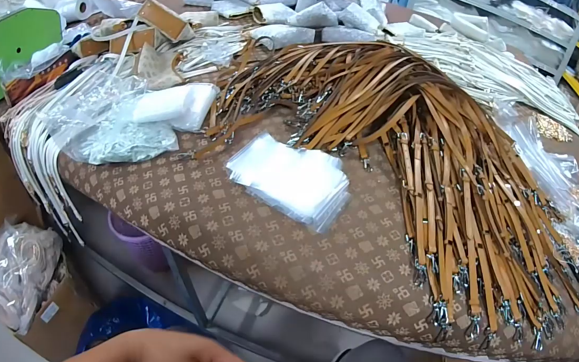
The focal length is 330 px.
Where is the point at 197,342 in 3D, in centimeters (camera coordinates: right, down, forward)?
(-9.1, 14.8, 26.7)

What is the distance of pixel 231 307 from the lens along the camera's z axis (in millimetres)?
1155

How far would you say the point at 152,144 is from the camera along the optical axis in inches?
25.75

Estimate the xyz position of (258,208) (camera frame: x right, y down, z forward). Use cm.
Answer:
(-5.5, 4.9, 57.5)

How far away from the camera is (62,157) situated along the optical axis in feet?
2.082

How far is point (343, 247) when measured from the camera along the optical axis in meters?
0.527

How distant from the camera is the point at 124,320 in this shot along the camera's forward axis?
2.936 ft

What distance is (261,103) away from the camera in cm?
82.5

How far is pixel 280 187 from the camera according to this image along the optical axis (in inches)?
23.10

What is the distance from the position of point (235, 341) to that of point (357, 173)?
27.43 inches

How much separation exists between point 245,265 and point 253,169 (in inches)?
7.36

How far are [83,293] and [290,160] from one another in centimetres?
85.1

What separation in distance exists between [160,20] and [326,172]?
0.776 metres

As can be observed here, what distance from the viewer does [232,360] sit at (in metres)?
0.266

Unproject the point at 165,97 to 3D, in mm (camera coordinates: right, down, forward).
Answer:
(-286, -183, 680)

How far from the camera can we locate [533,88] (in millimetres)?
1103

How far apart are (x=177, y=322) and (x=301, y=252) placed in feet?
2.284
